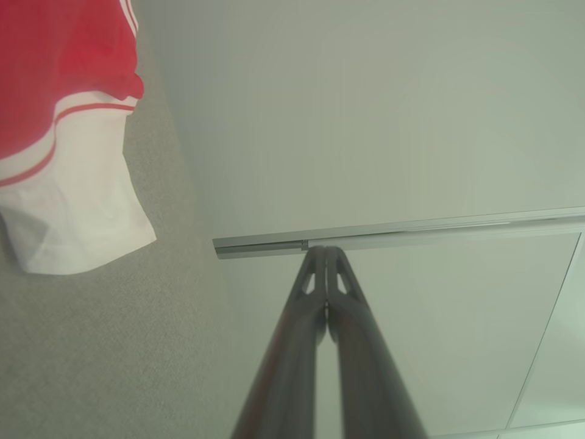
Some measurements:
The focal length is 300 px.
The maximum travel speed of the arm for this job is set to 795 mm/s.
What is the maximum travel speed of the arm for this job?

795 mm/s

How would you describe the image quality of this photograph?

The image appears hazy and low in contrast, with a slight greenish tint.

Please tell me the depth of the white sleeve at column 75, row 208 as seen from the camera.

20.7 centimeters

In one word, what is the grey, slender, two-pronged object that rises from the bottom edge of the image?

Gripper

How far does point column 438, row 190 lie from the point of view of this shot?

69.0 centimeters

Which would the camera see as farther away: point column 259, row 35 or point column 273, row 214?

point column 273, row 214

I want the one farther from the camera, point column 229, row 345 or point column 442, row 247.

point column 442, row 247

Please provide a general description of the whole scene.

A red and white fabric item lies on a plain grey surface at the left of the view. Large, pale, flat panels fill the right side, separated by a narrow metallic-looking strip. A grey gripper extends into the view from the bottom edge.

